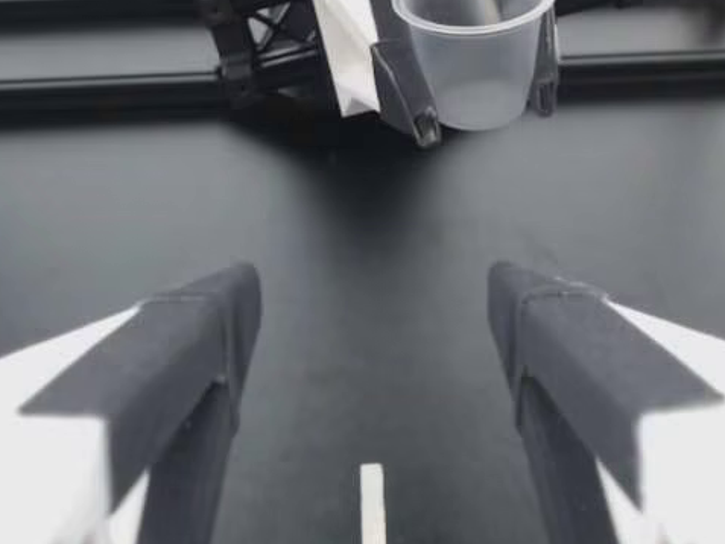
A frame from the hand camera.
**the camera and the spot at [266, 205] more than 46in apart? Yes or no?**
no

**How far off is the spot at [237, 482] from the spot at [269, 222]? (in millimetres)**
~184mm

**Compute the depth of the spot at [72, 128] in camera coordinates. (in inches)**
~25in

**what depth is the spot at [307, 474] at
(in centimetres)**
~40cm

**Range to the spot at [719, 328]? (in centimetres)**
~45cm

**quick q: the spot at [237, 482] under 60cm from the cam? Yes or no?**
yes

